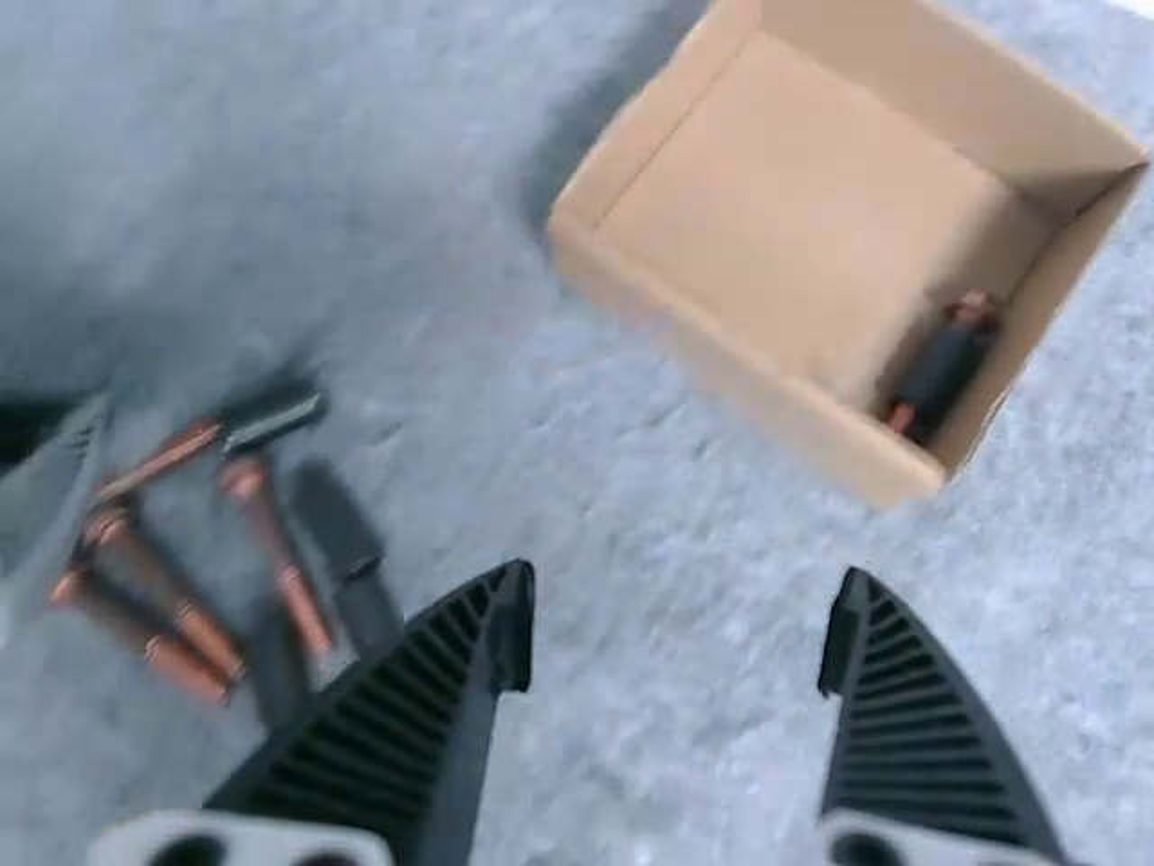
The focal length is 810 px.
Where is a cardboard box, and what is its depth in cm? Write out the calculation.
Pixel: (720, 341)
Edges: (654, 78), (1036, 344)
Span in pixels = √((1036 - 654)² + (344 - 78)²) = 465 px
Physical span ≈ 15.5 cm
Depth = focal length × physical span / span in pixels = 810 × 15.5 / 465 = 27.0 cm
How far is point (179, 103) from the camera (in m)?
0.315
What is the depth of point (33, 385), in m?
0.290
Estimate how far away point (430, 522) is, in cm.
28.7
